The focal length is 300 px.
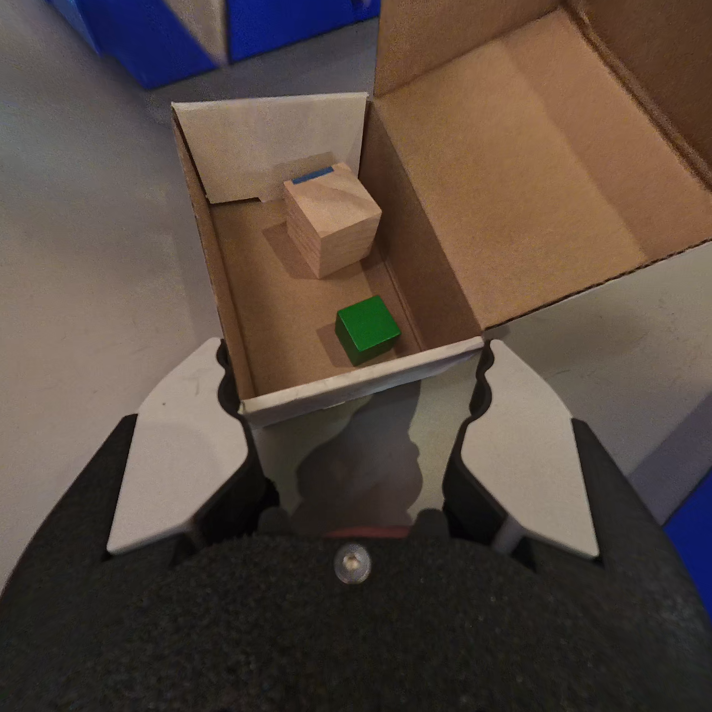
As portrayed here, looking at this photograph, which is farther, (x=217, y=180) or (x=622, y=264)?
(x=217, y=180)

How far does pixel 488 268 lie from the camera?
0.438 ft

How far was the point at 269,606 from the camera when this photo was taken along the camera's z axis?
44 mm

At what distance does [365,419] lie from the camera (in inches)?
6.46

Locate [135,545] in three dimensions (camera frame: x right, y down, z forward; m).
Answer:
(-0.041, 0.035, 0.055)

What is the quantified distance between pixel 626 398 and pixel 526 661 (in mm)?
217

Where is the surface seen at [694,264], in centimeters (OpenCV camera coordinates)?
(27.7, -7.5, 24.4)

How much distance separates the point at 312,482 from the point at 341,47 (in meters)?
0.358

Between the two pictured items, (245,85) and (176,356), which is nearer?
(176,356)

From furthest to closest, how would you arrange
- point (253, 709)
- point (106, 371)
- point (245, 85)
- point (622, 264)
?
point (245, 85) > point (106, 371) > point (622, 264) > point (253, 709)

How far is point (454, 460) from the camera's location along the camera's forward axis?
71mm

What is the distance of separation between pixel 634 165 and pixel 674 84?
1.22 inches

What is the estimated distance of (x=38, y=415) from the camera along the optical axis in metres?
0.141

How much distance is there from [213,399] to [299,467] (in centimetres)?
7.8

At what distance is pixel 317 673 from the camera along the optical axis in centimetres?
3.9

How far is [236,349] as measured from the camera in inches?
5.26

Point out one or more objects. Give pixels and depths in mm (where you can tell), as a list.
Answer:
- blue bin [260,28]: 228 mm
- green cube [368,329]: 152 mm
- mailer box [362,389]
- grey worktop [88,277]: 165 mm
- wooden cube [333,223]: 153 mm

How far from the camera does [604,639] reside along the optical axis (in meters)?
0.044
